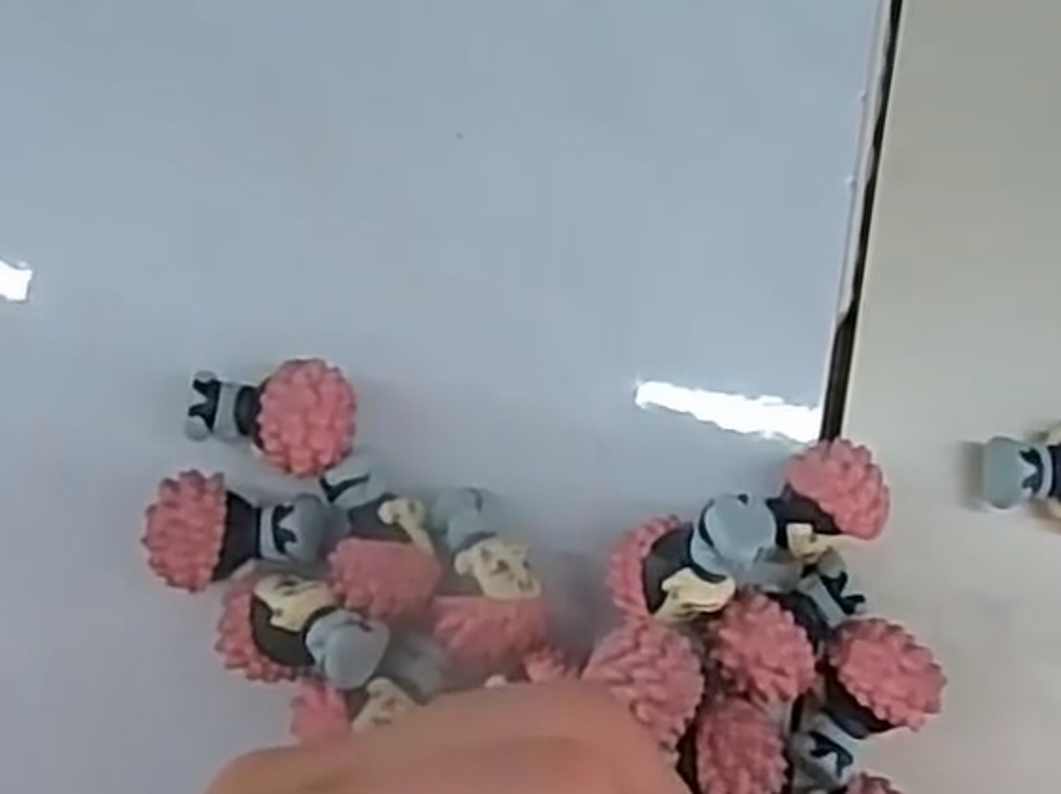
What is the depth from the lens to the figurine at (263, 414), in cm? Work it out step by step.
Edges: (187, 419), (357, 419)
Real span across the line of sight: about 3.0 cm
Span in the image = 357 - 187 = 170 px
Focal length: about 1280 px
Depth = focal length * real span / span in the image = 1280 * 3.0 / 170 = 22.6 cm
